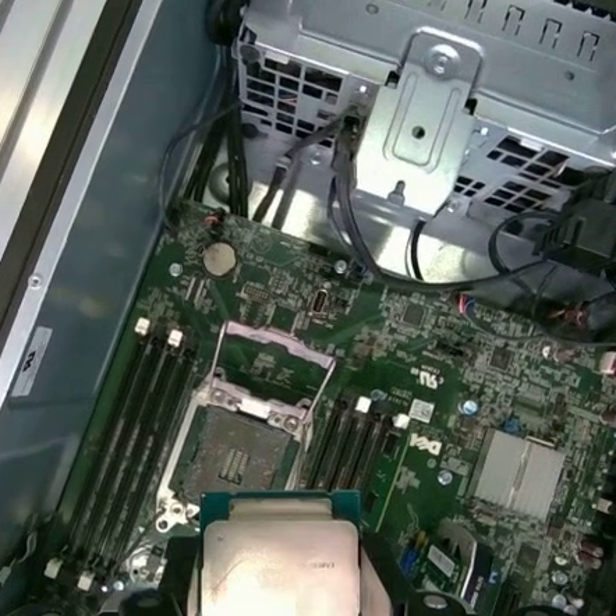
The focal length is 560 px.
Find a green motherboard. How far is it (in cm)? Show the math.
Position in the image: (471, 438)
Endpoints: (109, 374), (589, 546)
Apparent size = √((589 − 109)² + (546 − 374)²) = 510 px
Real size ≈ 30.1 cm
Distance from the camera = focal length × real size ÷ apparent size = 560 × 30.1 ÷ 510 = 33.1 cm
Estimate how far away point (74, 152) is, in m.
0.192
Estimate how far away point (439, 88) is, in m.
0.262
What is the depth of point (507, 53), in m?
0.263
